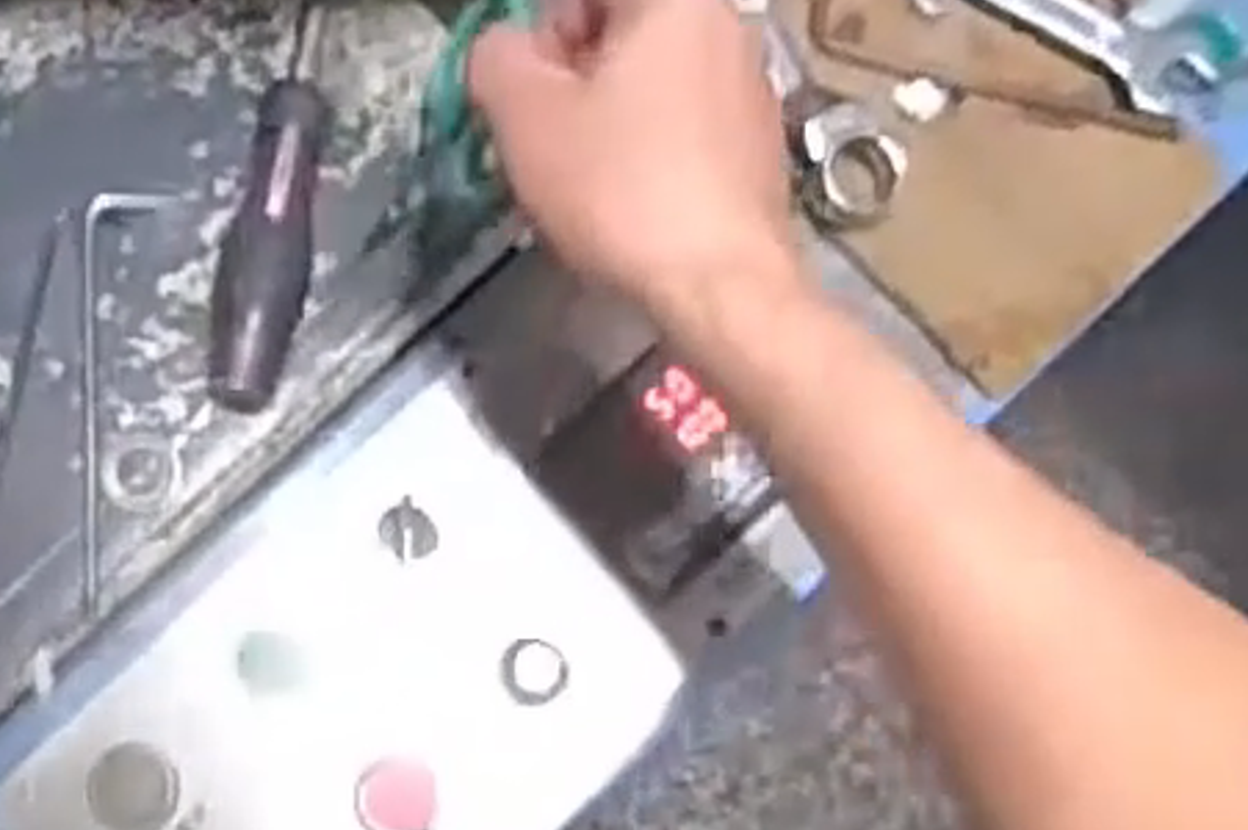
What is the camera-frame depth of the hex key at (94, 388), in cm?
63.0
